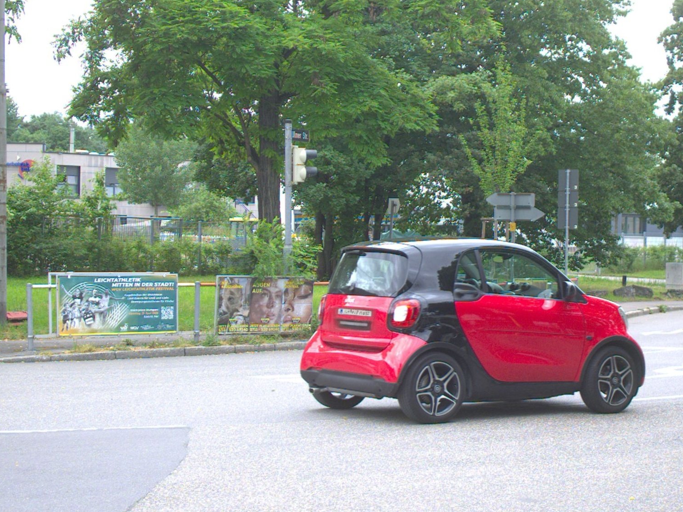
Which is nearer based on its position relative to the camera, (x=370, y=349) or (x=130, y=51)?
(x=370, y=349)

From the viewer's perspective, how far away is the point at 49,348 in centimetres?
2274

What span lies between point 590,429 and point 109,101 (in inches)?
760

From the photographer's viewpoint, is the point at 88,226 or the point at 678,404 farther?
the point at 88,226

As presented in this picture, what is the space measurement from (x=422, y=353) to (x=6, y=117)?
45.9 ft

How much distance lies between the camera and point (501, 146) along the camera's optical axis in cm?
4822

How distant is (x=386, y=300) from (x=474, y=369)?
3.18 ft

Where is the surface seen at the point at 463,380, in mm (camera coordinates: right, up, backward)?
(989, -1005, -12676)

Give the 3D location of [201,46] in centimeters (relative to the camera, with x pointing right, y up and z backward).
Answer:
(-256, 381, -2859)

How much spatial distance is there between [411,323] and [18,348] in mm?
11494

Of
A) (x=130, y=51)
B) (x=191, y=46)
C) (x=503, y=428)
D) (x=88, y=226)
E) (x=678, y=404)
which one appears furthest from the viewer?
(x=88, y=226)

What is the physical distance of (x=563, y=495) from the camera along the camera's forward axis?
9241 mm

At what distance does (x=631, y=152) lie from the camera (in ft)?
157

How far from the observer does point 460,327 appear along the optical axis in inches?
500

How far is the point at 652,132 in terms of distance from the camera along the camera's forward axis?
159ft

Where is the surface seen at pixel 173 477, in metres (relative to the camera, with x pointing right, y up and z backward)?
(-1.05, -1.38, -9.84)

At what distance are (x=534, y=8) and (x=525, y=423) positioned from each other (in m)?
35.6

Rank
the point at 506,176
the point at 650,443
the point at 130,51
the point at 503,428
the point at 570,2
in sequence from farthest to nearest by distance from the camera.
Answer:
the point at 570,2 → the point at 506,176 → the point at 130,51 → the point at 503,428 → the point at 650,443

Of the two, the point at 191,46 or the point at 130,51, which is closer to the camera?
the point at 191,46

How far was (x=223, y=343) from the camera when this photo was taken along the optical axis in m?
23.6

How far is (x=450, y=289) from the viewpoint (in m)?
12.7

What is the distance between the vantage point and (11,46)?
24893 mm

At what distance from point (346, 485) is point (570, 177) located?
44.7m
